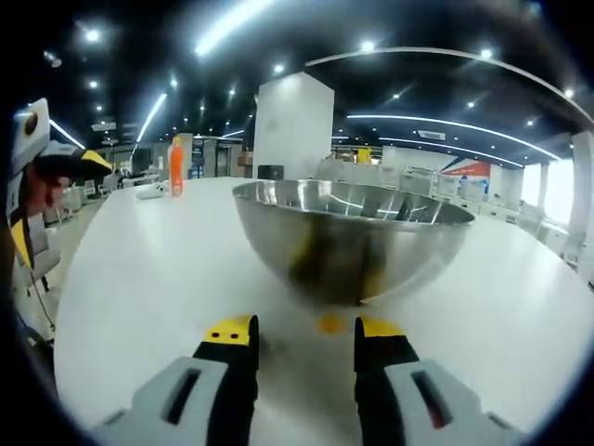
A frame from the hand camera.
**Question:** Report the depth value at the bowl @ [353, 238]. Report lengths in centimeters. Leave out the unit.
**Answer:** 7.6

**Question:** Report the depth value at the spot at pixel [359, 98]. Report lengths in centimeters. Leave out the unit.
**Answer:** 377.8

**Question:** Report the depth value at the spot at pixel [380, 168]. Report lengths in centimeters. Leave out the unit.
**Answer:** 214.5

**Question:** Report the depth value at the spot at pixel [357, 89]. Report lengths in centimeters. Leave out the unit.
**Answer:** 335.5

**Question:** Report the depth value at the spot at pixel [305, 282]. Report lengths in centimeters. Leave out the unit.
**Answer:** 10.0

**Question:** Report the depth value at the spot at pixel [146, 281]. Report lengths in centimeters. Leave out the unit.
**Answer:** 15.1

